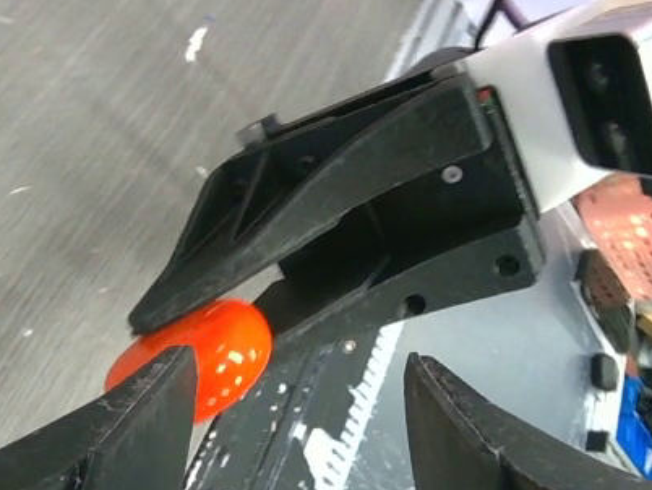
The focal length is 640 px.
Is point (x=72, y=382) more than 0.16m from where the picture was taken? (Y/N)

Y

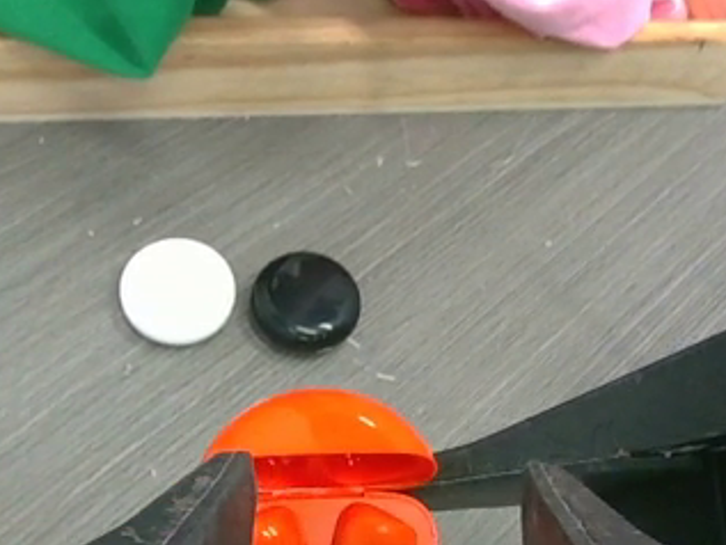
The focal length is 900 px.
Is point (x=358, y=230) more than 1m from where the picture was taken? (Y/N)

N

